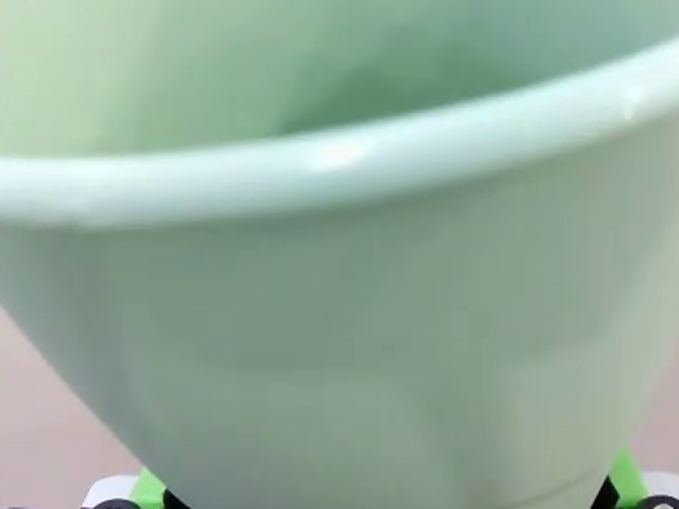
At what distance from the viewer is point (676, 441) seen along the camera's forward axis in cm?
17.0

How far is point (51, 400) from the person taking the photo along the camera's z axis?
224 mm

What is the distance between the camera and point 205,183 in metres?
0.044

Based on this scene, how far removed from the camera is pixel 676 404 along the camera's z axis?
17.9 cm

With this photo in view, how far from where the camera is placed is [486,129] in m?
0.042

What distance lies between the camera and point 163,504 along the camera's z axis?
0.103m

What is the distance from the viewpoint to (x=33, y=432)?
0.214m

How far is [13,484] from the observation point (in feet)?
0.650

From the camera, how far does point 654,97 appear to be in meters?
0.041

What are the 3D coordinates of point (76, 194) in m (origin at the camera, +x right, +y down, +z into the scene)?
(-0.019, -0.004, 0.045)
